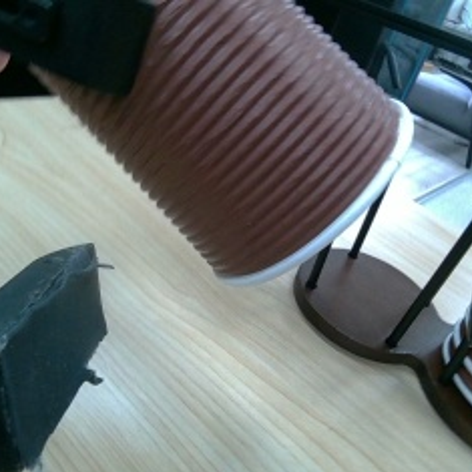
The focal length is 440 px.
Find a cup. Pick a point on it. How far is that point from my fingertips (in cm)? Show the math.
Where the fingertips would meet: at (284, 266), depth ≈ 11.2 cm
Cup: at (248, 129), depth ≈ 11.2 cm
Ahead = object depth - fingertip depth = 11.2 - 11.2 = 0.0 cm
Right of the fingertips ≈ -0.9 cm
Down from the fingertips ≈ -3.5 cm
Distance = √(ahead² + right² + down²) = √(0.0² + (-0.9)² + (-3.5)²) = 3.6 cm
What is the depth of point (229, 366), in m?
0.243
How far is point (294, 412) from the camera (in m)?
0.231
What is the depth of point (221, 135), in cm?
11.2
